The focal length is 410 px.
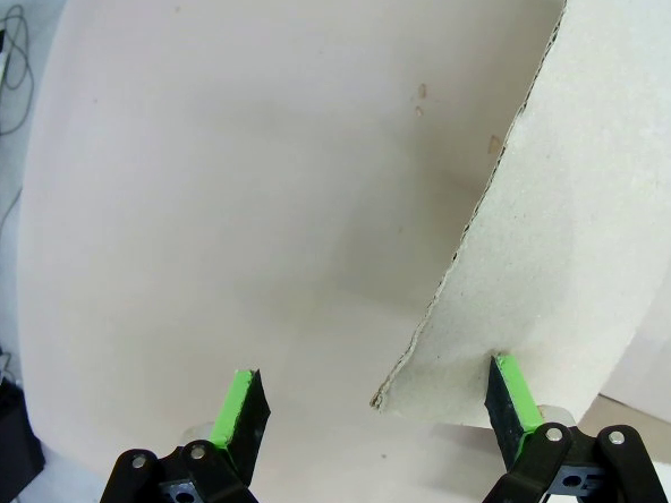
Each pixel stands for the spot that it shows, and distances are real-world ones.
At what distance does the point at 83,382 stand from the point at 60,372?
0.100ft

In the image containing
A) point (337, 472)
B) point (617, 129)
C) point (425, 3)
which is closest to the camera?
point (617, 129)

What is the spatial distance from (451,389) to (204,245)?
0.205 meters

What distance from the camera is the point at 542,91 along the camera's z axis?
0.406ft

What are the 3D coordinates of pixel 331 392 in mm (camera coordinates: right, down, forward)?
(-3, 106, 298)

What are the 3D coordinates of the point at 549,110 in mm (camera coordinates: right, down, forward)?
(75, -49, 125)

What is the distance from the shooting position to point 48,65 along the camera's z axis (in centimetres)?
27.6

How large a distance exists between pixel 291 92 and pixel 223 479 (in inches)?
9.39

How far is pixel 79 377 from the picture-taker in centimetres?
32.4

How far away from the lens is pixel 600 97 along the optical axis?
0.123 metres

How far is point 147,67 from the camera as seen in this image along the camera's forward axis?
26.9 centimetres

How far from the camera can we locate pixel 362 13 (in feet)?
0.814

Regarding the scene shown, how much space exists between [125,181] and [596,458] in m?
0.327

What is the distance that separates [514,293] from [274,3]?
246 millimetres

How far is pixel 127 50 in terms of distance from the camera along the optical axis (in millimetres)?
268

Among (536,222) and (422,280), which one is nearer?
(536,222)

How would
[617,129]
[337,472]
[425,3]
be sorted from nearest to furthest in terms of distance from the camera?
1. [617,129]
2. [425,3]
3. [337,472]

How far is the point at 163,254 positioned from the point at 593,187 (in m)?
0.278

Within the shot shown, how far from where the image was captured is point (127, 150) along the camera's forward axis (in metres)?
0.281

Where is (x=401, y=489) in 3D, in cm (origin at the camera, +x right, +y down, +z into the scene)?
(5.6, 20.5, 30.9)

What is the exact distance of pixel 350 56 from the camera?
25.4 cm

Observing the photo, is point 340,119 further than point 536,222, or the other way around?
point 340,119

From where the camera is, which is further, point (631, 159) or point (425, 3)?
point (425, 3)
